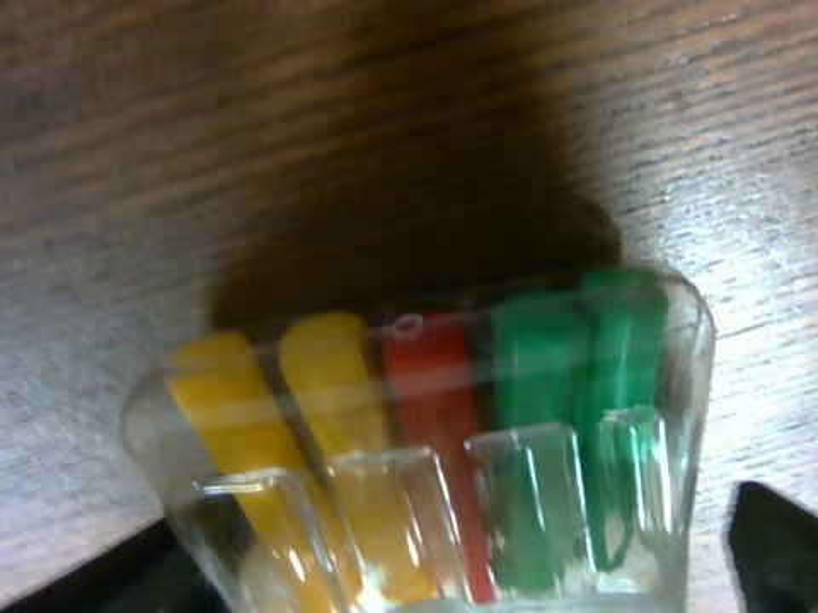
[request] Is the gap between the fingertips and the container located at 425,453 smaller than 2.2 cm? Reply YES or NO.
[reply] NO
